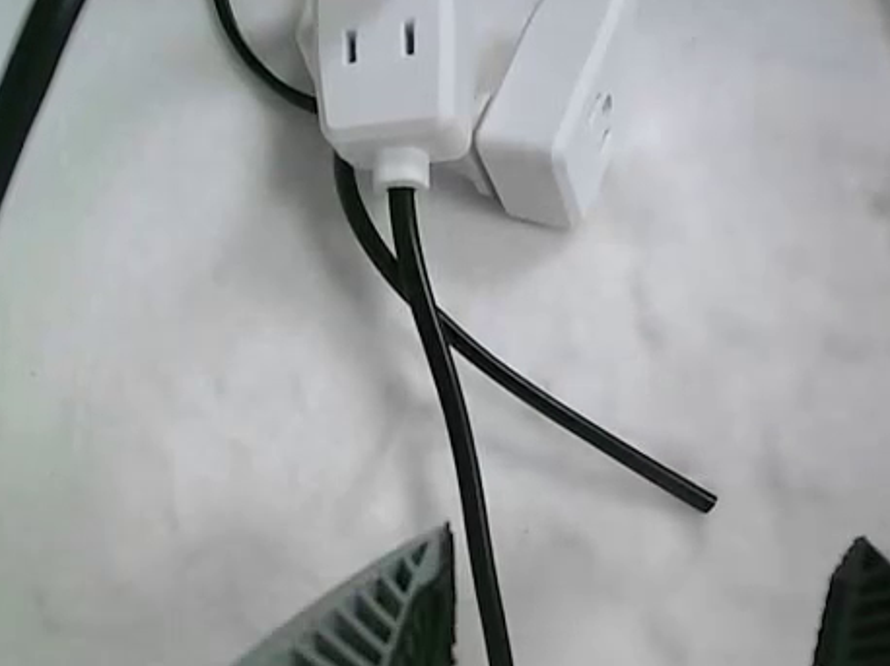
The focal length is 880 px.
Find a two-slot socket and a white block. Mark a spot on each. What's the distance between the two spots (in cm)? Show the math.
Two-slot socket: at (393, 45), depth ≈ 16.5 cm
White block: at (554, 92), depth ≈ 16.9 cm
Offset in the image plane ≈ 3.1 cm
Depth offset = 16.9 - 16.5 = 0.4 cm
Distance = √(offset in the image plane² + depth offset²) = √(3.1² + 0.4²) = 3.1 cm
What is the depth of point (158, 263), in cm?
19.3
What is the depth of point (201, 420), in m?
0.183
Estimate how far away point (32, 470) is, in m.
0.182
